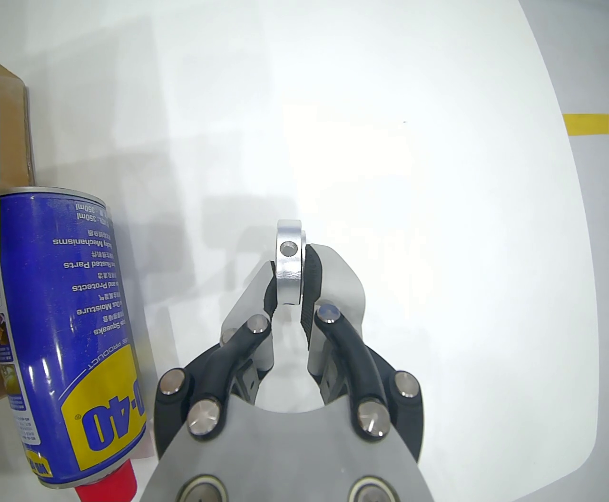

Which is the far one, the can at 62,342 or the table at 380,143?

table

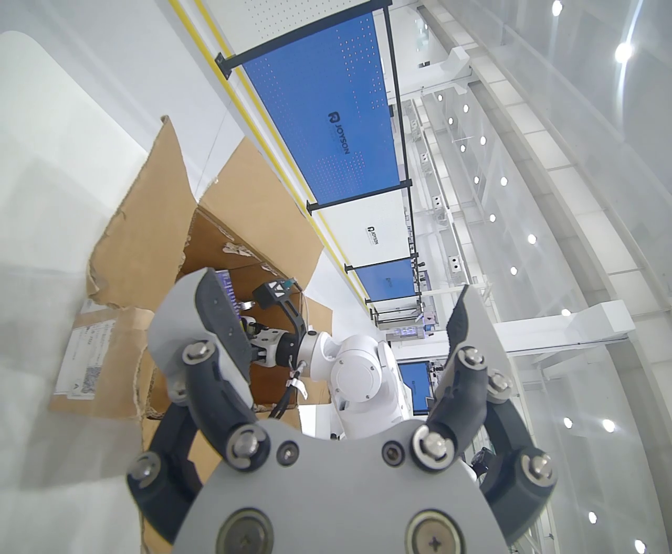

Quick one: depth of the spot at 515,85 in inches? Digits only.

211.7

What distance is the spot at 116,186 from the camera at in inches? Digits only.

14.2

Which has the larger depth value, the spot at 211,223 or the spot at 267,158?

spot at 267,158

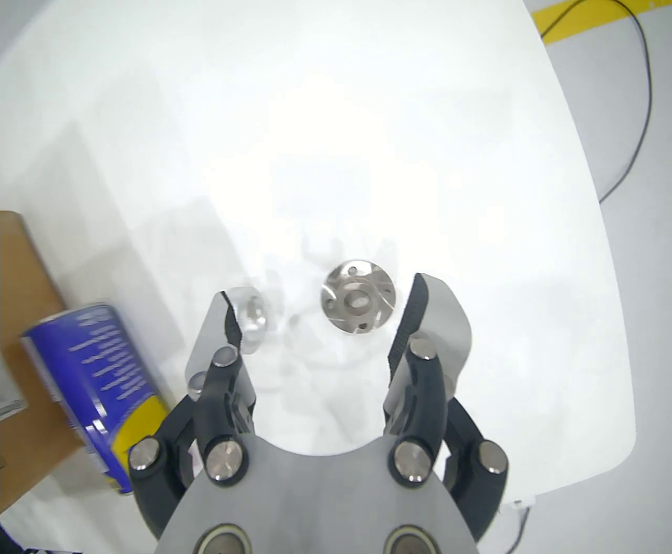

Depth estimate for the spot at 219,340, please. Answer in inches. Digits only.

3.8

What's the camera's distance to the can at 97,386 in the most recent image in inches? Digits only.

7.3

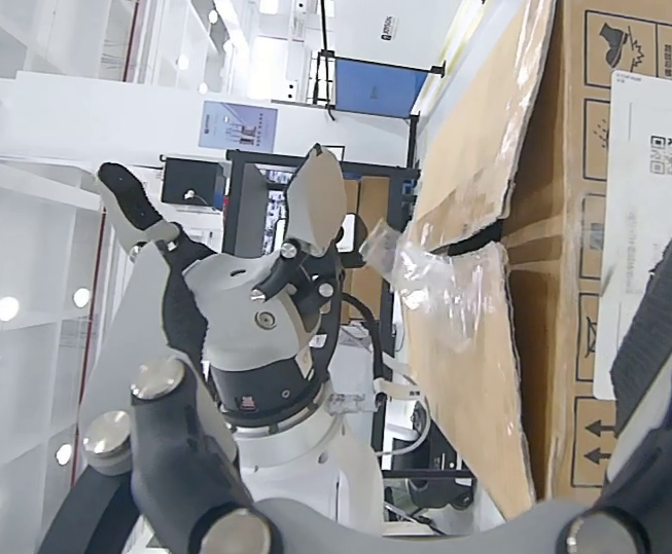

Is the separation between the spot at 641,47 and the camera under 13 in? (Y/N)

Y

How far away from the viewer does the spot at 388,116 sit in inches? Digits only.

144.7

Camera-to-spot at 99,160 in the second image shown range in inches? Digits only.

13.4

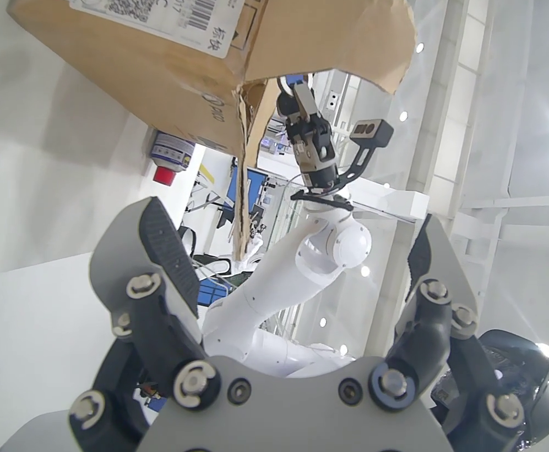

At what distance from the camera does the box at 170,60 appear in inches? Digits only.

6.6

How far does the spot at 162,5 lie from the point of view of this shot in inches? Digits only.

6.3

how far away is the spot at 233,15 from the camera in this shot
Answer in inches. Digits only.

6.5

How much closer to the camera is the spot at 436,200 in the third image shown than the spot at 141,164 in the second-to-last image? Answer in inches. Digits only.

149.5

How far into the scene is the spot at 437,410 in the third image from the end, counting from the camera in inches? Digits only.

2.7

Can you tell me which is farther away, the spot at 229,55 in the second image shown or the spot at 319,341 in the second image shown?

spot at 229,55 in the second image shown

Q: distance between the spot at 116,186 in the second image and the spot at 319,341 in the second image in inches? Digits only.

15.3

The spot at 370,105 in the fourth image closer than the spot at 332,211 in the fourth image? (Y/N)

N

